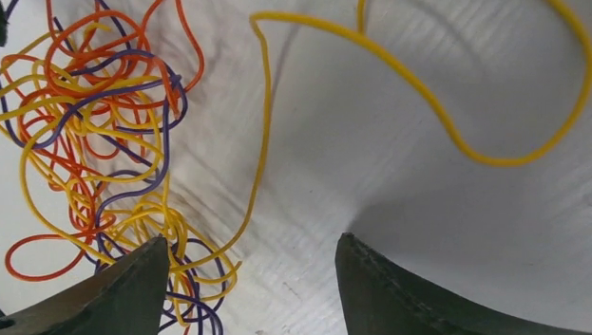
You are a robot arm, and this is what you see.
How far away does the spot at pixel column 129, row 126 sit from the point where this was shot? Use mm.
Its depth is about 171 millimeters.
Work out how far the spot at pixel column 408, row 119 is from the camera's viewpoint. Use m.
Depth: 0.130 meters.
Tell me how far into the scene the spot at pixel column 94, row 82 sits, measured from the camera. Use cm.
Roughly 16.5 centimeters.
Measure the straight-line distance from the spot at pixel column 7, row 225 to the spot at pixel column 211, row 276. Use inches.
7.1 inches or so.
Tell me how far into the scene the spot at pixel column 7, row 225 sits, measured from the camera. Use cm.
Around 26.7 centimeters.
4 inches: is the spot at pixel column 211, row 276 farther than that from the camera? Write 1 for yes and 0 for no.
1
